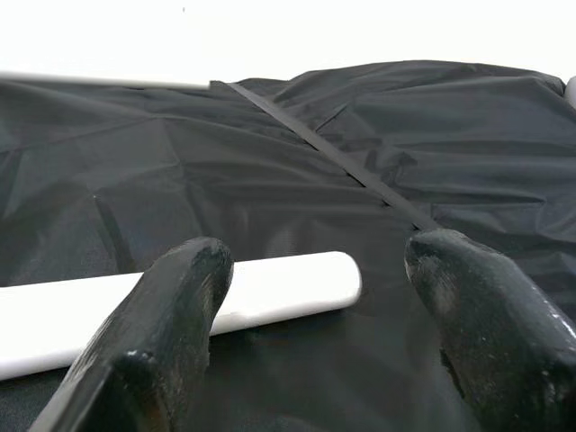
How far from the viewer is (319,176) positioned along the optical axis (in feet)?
0.96

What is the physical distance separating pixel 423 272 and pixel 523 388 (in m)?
0.04

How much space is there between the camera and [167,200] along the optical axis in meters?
0.23

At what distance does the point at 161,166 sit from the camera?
0.28m

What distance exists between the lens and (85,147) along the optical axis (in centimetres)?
29.5

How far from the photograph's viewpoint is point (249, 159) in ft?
1.00

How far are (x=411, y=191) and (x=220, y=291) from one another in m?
0.22

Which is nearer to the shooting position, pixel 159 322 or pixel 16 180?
pixel 159 322

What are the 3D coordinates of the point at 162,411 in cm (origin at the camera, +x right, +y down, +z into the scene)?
(-2.1, 3.4, 6.2)

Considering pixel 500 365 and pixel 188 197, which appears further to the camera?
pixel 188 197

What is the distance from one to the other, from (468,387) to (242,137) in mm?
309

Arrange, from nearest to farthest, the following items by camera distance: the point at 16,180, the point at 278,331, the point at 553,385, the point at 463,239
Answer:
the point at 553,385 → the point at 463,239 → the point at 278,331 → the point at 16,180

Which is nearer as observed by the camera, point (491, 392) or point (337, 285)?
point (491, 392)

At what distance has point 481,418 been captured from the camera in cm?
7.0

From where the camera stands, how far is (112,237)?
0.20 m

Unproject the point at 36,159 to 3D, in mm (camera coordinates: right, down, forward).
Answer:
(-184, -37, 268)

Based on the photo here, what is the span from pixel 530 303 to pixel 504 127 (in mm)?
301

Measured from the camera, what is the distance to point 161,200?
0.760 feet

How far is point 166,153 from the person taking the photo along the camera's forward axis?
0.972ft

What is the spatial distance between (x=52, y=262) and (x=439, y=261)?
179 mm

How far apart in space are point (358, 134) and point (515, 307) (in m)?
0.31

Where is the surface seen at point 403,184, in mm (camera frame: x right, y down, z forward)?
(90, -20, 284)

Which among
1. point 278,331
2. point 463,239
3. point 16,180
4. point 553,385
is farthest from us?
point 16,180
